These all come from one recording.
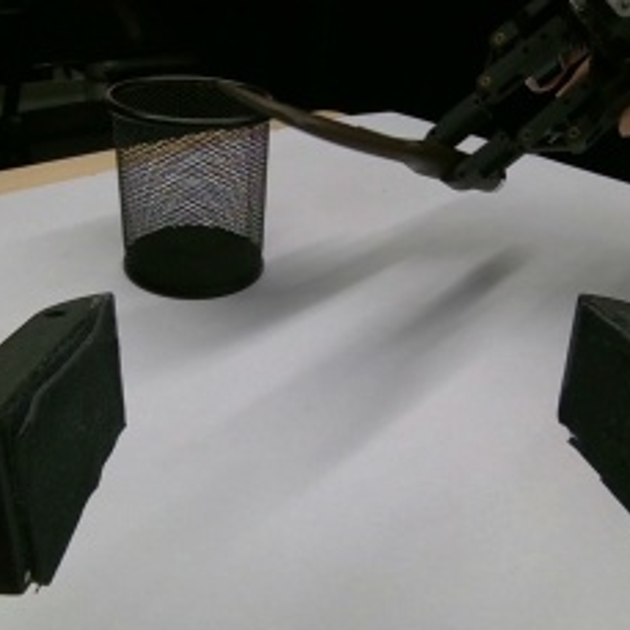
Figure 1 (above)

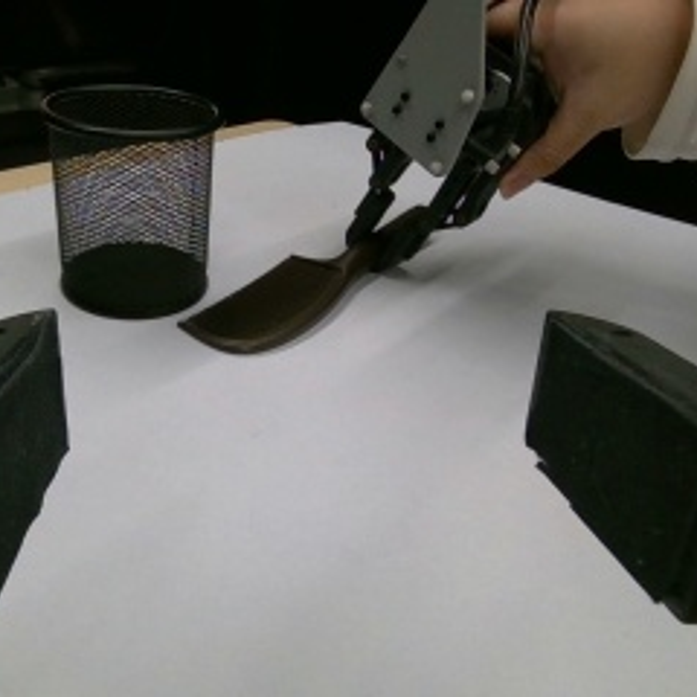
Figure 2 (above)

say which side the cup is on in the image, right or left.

Left.

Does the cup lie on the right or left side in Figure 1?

Left.

